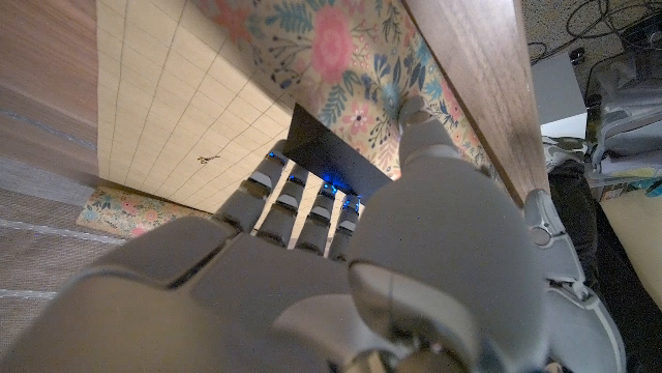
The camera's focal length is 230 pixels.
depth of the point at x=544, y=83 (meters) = 0.964
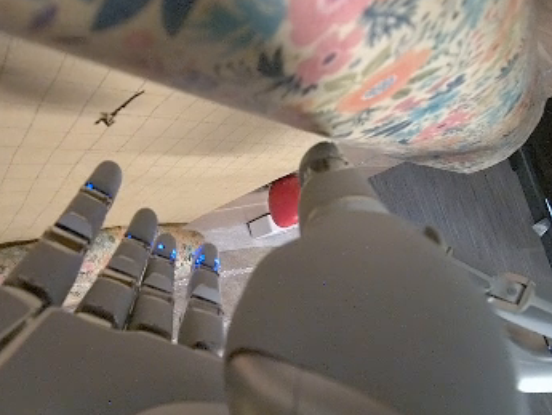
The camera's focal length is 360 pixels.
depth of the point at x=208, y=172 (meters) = 0.407
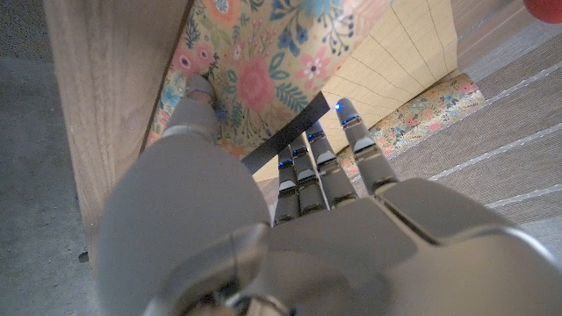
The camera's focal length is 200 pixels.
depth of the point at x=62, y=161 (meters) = 0.799
